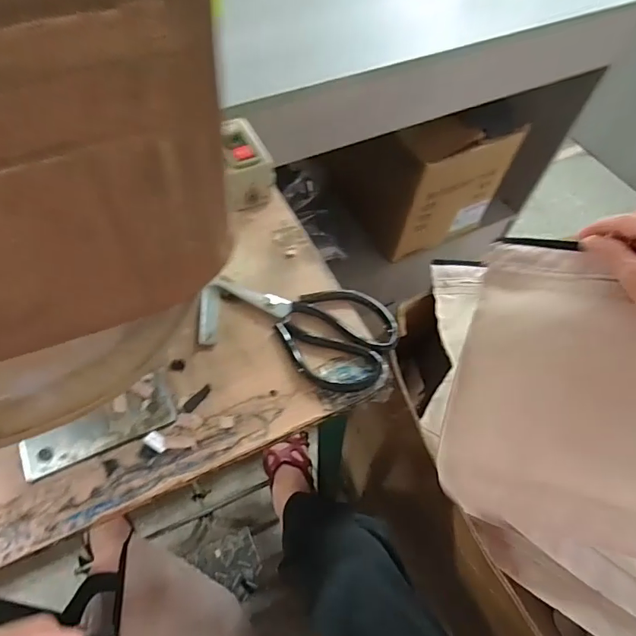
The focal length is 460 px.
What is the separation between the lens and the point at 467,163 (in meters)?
1.008

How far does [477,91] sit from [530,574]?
2.589ft

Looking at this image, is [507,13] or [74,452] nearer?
[74,452]

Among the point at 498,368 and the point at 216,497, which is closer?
the point at 498,368

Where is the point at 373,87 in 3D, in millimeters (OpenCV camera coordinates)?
(84, -354, 739)

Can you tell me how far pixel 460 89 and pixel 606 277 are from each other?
0.575m

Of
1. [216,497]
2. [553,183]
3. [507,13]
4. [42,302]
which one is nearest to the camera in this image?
[42,302]

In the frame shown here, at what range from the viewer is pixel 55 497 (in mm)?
334

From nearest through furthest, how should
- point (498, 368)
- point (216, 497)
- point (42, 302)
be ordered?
1. point (42, 302)
2. point (498, 368)
3. point (216, 497)

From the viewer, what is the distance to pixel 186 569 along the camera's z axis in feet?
1.877

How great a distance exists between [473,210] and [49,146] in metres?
1.154

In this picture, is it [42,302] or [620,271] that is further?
[620,271]

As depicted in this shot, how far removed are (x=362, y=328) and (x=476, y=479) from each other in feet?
0.622

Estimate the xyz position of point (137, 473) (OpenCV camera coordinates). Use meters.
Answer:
(-0.143, 0.125, 0.349)

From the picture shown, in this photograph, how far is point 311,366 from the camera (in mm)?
408

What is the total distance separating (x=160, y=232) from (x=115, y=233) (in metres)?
0.018

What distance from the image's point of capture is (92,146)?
0.454 feet

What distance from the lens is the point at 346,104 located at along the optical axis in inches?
28.50

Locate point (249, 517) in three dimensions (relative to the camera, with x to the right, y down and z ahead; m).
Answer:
(-0.155, 0.451, 0.991)

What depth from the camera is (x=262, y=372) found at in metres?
0.406

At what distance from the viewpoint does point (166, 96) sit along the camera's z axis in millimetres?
140

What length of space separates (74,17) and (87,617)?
53.4cm

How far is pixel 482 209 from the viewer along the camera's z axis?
46.41 inches
